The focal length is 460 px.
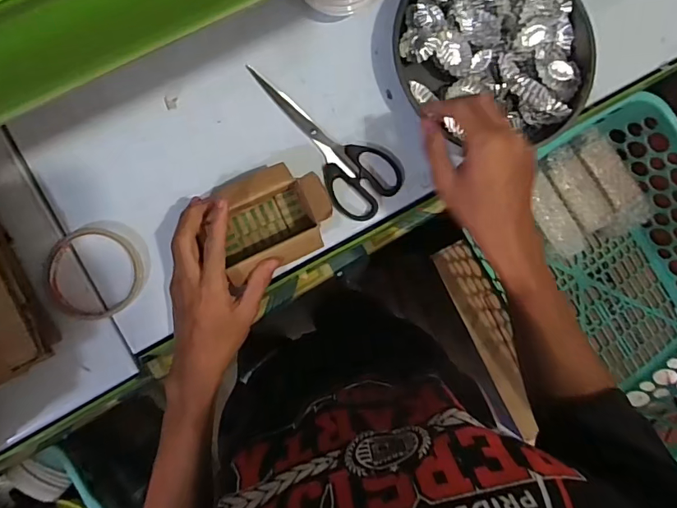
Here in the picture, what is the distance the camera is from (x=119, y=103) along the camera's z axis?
1.462ft

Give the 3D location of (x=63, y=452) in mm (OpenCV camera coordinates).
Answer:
(-391, 281, 651)

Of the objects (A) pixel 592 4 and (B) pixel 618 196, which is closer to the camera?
(A) pixel 592 4

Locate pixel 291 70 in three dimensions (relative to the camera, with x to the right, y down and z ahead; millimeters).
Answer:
(-50, -194, 476)

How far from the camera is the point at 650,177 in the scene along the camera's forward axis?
685 millimetres

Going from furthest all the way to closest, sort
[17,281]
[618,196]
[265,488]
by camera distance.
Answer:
[618,196] > [17,281] > [265,488]

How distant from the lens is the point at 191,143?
1.509 feet

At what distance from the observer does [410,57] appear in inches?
18.52

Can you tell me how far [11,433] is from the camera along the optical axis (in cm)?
43.3

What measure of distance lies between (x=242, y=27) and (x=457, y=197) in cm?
29.7

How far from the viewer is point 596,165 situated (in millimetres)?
686

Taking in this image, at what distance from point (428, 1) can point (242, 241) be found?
1.027ft

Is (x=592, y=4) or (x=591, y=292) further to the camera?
(x=591, y=292)

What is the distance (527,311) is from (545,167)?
1.156 feet

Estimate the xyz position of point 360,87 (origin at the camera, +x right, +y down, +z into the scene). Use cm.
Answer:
(2.3, -17.7, 47.8)

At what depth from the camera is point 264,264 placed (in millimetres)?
418

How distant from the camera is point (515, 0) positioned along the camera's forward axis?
471mm

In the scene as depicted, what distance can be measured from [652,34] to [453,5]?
25.8cm

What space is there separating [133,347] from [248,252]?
14.5cm

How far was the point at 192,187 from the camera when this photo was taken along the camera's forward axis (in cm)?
45.7

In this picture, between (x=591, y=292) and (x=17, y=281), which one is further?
(x=591, y=292)

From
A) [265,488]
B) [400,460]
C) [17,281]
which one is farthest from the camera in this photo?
[17,281]

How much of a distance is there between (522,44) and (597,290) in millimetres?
451
